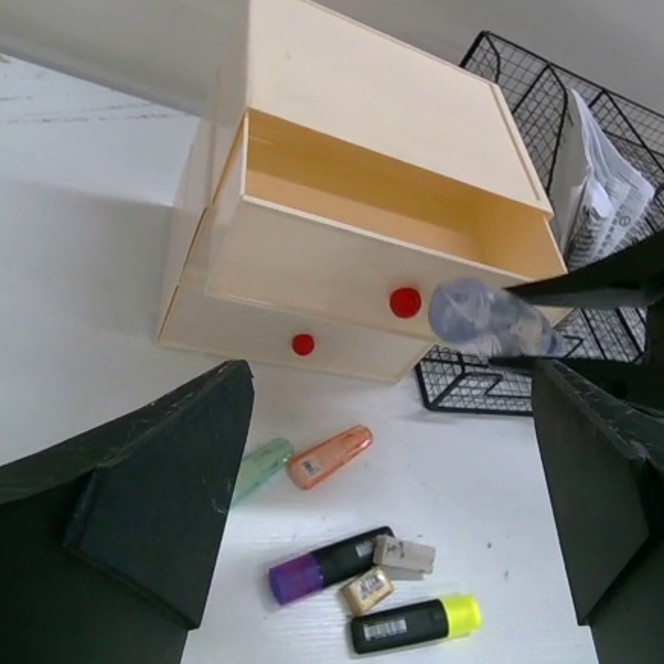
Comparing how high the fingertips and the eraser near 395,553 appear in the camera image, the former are higher.
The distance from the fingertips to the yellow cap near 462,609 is 14.8 in.
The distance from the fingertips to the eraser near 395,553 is 13.6 in.
